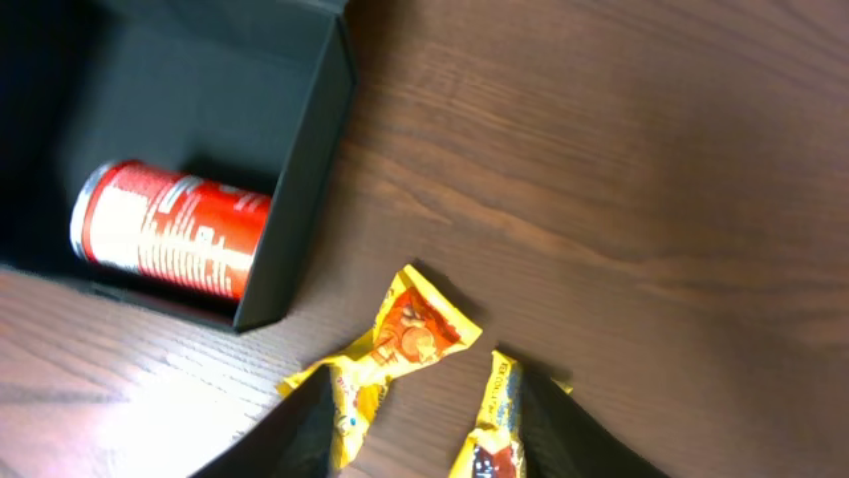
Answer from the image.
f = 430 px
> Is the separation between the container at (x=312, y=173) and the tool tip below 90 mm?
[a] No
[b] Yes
a
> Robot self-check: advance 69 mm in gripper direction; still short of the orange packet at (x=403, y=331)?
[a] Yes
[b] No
a
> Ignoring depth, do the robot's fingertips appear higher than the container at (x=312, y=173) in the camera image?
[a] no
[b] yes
a
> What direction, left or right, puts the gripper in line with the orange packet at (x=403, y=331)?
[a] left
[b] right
a
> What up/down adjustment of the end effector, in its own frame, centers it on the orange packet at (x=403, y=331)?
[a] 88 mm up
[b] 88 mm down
b
